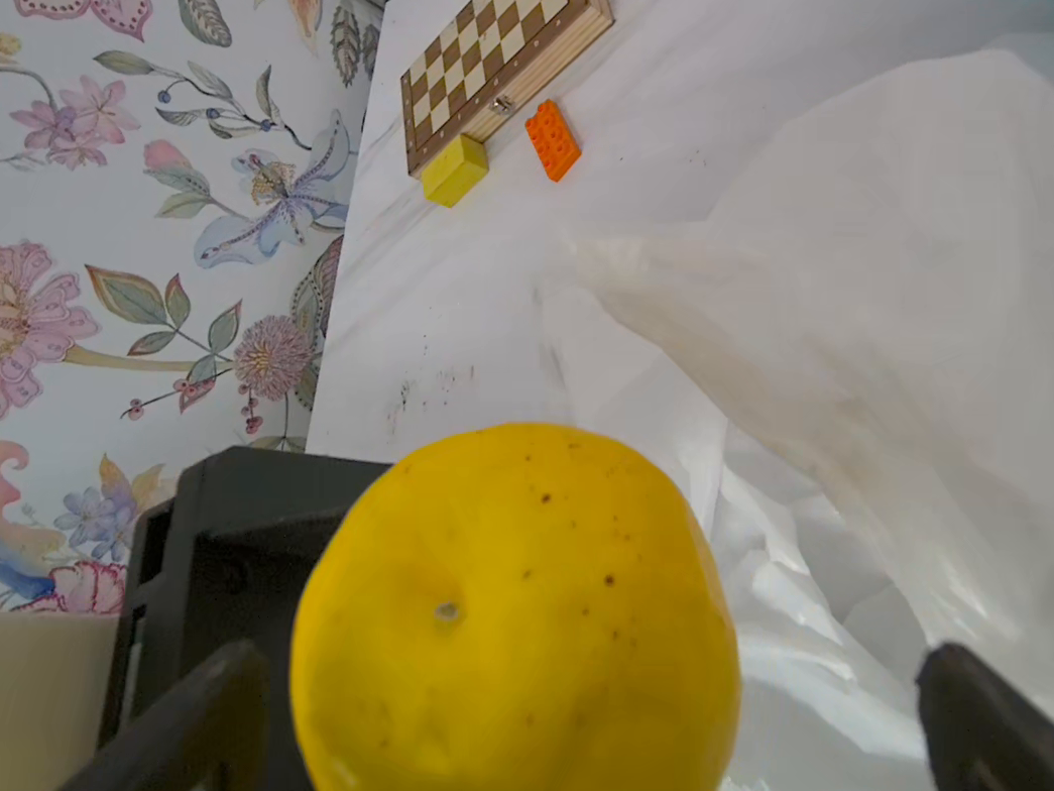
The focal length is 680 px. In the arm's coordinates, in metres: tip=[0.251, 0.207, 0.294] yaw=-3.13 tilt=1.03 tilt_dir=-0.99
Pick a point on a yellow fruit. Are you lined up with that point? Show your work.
Yellow fruit: pixel (518, 684)
Going straight down, the gripper lands at: (576, 683)
Offset right in the picture ~ -0.003 m
Offset up in the picture ~ 0.001 m
Picture right, in the arm's axes = (cos(yaw), sin(yaw)) = (cos(-3.13), sin(-3.13)) = (-1.000, -0.012)
Picture up, in the arm's axes = (-sin(yaw), cos(yaw)) = (0.012, -1.000)
Move = offset right * picture right + offset up * picture up = -0.003 * (-1.000, -0.012) + 0.001 * (0.012, -1.000) = (0.003, -0.001) m
New position = tip + move = (0.251, 0.207) + (0.003, -0.001) = (0.254, 0.206) m
Distance to move = sqrt(0.003**2 + (-0.001)**2) = 0.003 m
Lined up (within 0.02 m)? 0.003 < 0.02, so yes
